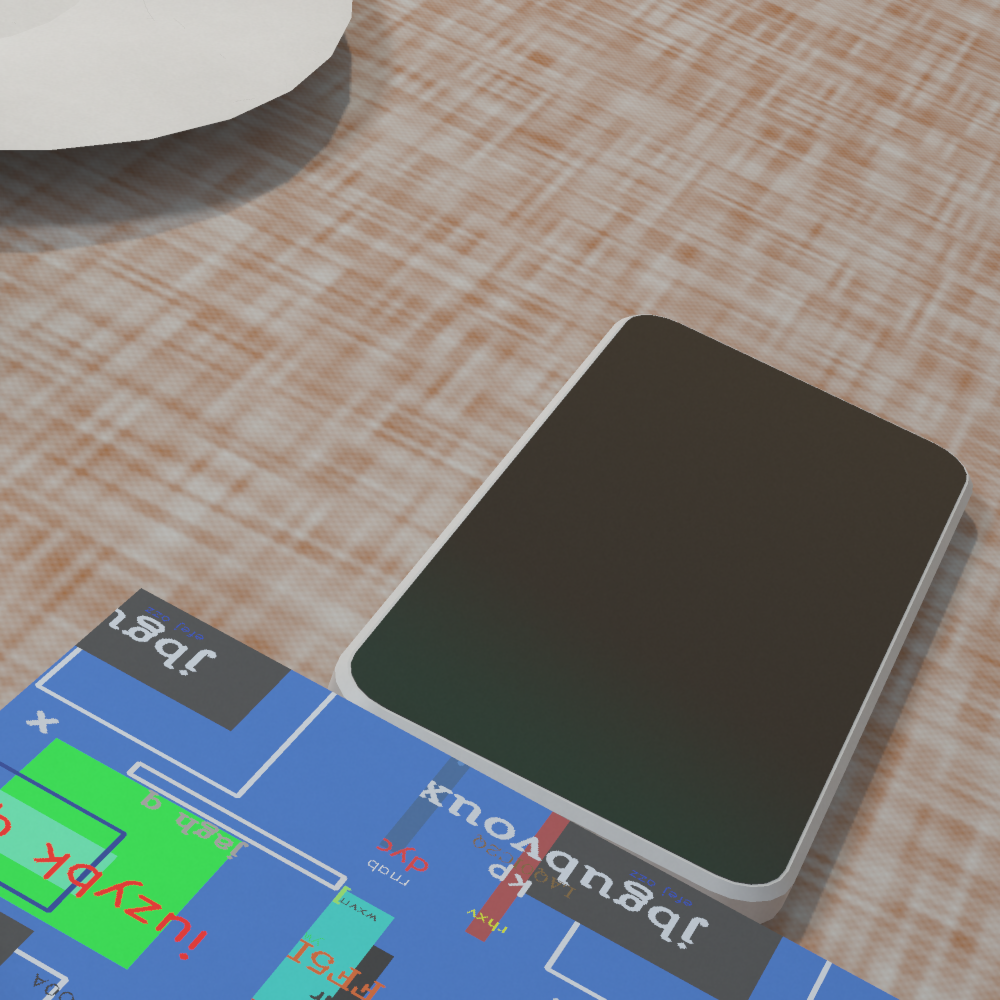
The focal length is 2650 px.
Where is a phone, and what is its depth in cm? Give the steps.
Position in the image: (671, 607)
Edge pixels: (482, 485), (876, 699)
Size in pixels = sqrt((876 - 482)**2 + (699 - 485)**2) = 448 px
Real size ~ 7.5 cm
Distance = focal length * real size / size in pixels = 2650 * 7.5 / 448 = 44.4 cm
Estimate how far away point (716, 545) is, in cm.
45.6
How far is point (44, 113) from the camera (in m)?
0.497
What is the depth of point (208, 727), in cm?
33.6
